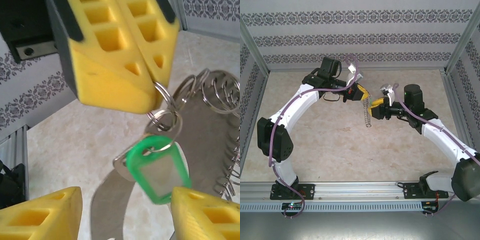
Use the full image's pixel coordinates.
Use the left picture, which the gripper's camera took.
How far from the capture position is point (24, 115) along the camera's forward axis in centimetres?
74.3

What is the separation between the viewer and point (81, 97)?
0.311 ft

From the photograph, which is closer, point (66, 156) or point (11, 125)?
point (66, 156)

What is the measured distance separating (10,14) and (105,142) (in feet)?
1.37

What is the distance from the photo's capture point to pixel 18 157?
24.66 inches

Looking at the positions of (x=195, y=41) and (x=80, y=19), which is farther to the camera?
(x=195, y=41)

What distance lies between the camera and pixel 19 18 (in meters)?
0.11

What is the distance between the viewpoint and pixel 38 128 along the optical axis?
2.300ft

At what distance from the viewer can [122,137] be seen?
0.49 metres

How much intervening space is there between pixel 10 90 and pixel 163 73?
0.72 metres

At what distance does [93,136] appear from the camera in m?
0.54

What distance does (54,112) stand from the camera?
78.5cm

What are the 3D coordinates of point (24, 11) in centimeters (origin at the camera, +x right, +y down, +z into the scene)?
(-5.1, -5.8, 10.6)

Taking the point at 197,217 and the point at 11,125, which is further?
the point at 11,125

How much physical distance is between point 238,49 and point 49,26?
581 millimetres

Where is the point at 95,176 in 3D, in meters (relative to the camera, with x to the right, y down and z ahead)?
(-0.054, 0.127, 0.441)

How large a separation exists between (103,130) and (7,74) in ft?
1.28
